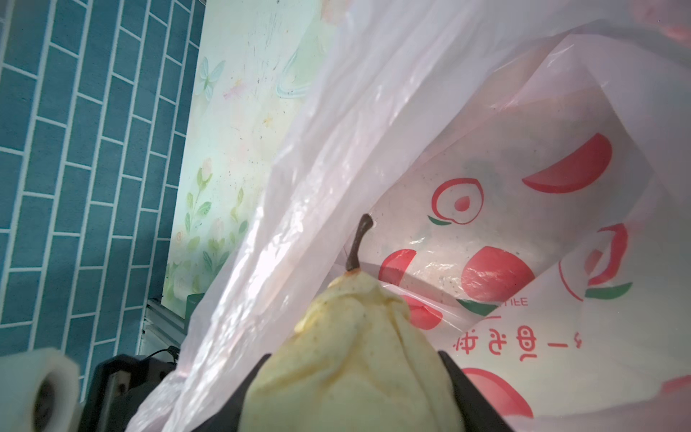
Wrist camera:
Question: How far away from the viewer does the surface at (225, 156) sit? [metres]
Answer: approx. 0.480 metres

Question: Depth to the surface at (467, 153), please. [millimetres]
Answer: approx. 247 millimetres

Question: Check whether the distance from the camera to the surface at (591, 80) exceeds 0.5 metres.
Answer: nope

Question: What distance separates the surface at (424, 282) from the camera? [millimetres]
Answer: approx. 257 millimetres

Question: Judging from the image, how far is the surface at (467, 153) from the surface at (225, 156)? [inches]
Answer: approx. 17.3 inches

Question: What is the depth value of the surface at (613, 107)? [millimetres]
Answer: approx. 195 millimetres

